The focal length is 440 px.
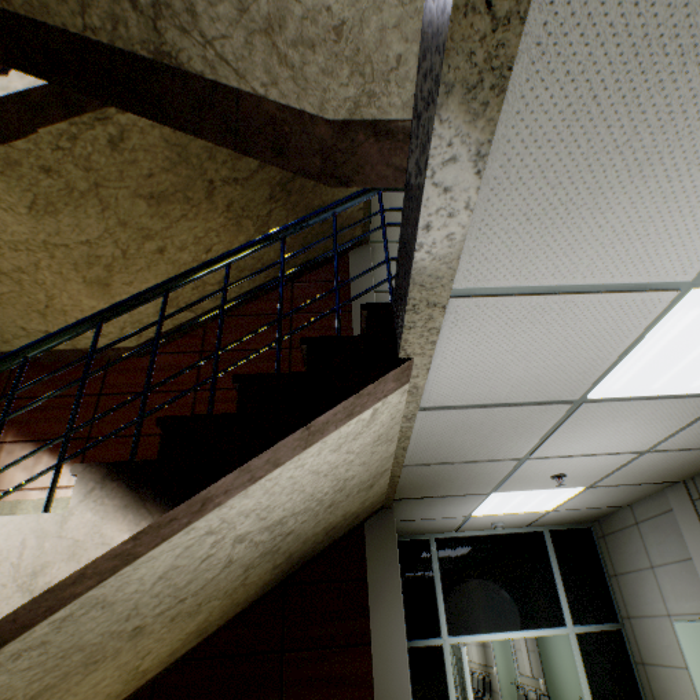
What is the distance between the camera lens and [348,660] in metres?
3.43

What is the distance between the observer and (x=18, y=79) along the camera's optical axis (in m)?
3.09

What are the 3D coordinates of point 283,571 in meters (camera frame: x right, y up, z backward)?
(-0.52, -1.77, -3.40)

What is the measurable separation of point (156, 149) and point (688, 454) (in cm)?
500

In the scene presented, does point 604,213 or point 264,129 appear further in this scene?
point 264,129

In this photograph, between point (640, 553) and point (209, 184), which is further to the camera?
point (640, 553)

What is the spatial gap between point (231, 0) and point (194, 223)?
3322mm

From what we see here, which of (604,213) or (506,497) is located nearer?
(604,213)

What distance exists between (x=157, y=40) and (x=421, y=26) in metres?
0.83

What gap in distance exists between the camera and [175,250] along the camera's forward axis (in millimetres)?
4431

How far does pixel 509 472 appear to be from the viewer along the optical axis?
366 cm

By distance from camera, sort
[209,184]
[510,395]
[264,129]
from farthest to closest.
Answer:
[209,184] → [510,395] → [264,129]

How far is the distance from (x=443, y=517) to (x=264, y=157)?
15.0 feet

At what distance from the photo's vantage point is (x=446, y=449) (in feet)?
10.1

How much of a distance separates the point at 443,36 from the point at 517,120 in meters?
0.31

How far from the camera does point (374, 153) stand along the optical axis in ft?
4.72

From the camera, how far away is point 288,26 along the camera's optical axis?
1.21 metres

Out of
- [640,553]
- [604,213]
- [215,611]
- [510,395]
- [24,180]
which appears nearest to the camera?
[604,213]

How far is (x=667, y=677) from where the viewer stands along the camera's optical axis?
14.3 ft

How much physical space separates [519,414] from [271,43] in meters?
2.22

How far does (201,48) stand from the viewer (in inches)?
55.2

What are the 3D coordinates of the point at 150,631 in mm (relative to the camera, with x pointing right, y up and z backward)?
(-1102, -1577, -2403)

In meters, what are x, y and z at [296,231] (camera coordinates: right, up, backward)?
(-0.28, 0.62, -2.45)
